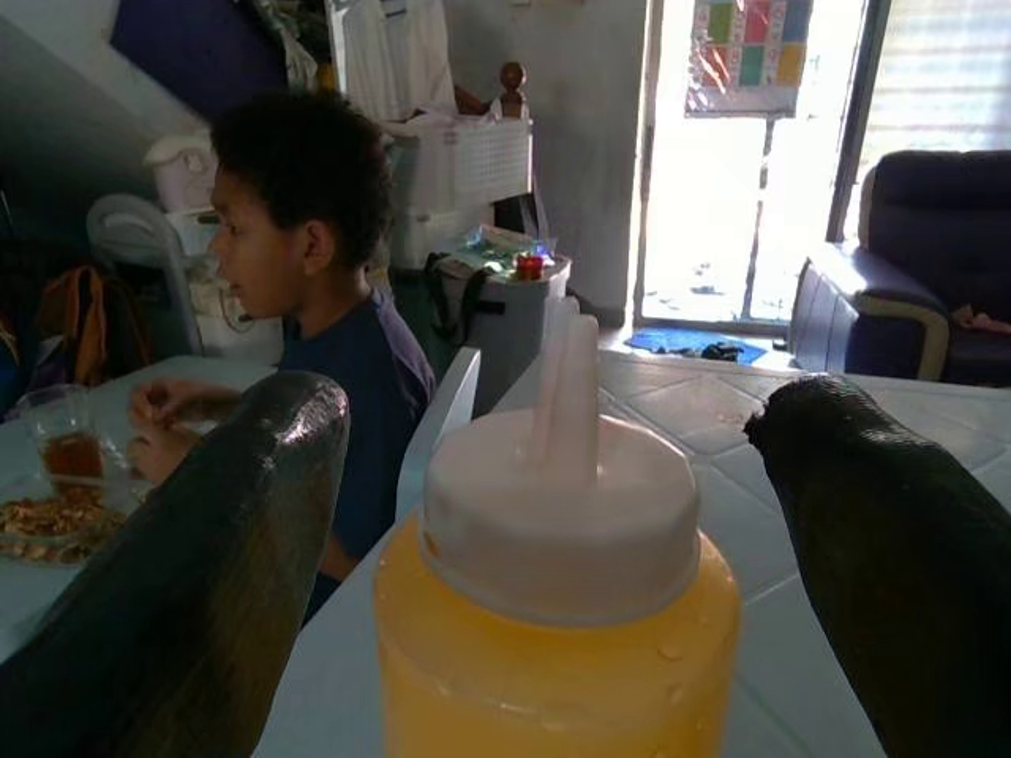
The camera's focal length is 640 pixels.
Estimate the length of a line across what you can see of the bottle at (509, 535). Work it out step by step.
Real size ≈ 4.0 cm
Endpoints: (395, 535), (702, 535)
Size in the image = 702 - 395 = 307 px
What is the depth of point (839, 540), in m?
0.08
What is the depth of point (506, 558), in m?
0.07
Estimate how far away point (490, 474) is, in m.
0.08
